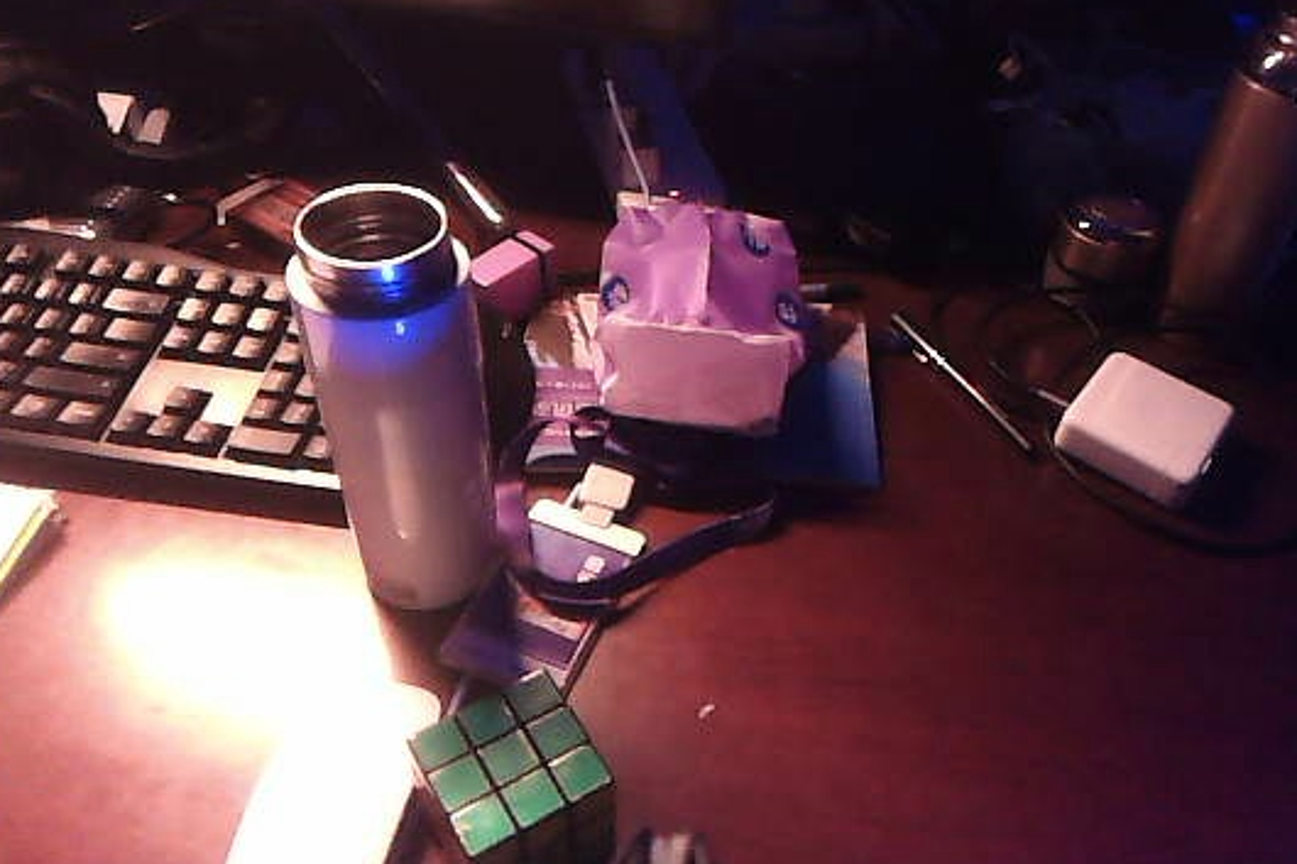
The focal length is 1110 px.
Input: After mirroring the image left-to-right, would the white charger sit to the left or right of the white mouse?
Output: left
Input: To centre the white mouse in the photo, should the camera be panned right or left?
Output: left
